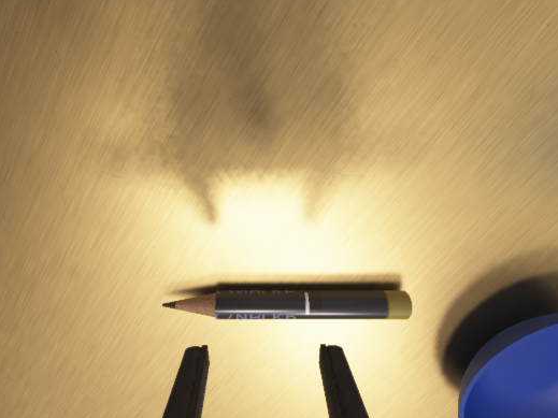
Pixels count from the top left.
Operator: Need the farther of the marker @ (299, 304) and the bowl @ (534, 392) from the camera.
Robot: bowl
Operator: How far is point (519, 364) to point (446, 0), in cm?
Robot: 22.9
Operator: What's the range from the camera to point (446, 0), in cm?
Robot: 16.0
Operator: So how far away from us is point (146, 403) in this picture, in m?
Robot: 0.238
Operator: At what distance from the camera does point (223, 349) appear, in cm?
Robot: 22.5
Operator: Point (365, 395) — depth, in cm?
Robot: 24.8
